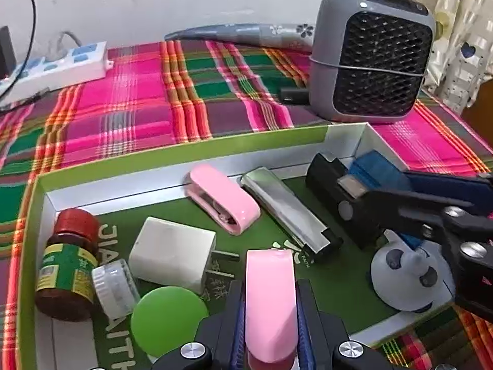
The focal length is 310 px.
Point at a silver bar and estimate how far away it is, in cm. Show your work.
Position in the image: (288, 209)
Endpoints: (248, 172), (330, 254)
Apparent size = √((330 - 248)² + (254 - 172)²) = 116 px
Physical size ≈ 7.6 cm
Depth = focal length × physical size / apparent size = 310 × 7.6 / 116 = 20.3 cm
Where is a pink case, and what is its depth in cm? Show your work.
Position in the image: (223, 198)
Endpoints: (191, 169), (251, 225)
Apparent size = √((251 - 191)² + (225 - 169)²) = 82 px
Physical size ≈ 4.9 cm
Depth = focal length × physical size / apparent size = 310 × 4.9 / 82 = 18.5 cm
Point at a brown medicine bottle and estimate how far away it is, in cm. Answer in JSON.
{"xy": [69, 264], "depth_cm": 12.7}
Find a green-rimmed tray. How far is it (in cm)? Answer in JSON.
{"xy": [186, 161], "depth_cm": 19.5}
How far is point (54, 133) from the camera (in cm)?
23.0
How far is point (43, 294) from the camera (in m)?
0.115
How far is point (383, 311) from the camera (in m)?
0.164
